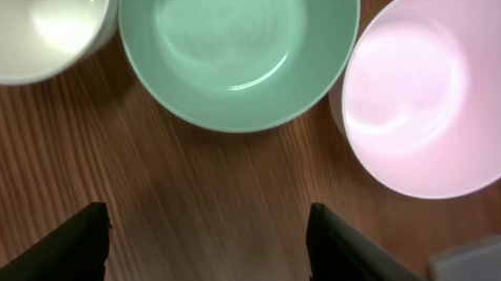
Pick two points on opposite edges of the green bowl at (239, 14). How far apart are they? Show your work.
Real span ≈ 11.7 cm
Edge pixels: (119, 21), (359, 21)
Span in pixels = 359 - 119 = 240 px
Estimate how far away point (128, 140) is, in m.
0.222
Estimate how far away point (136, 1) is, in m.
0.184
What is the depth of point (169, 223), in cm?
23.2
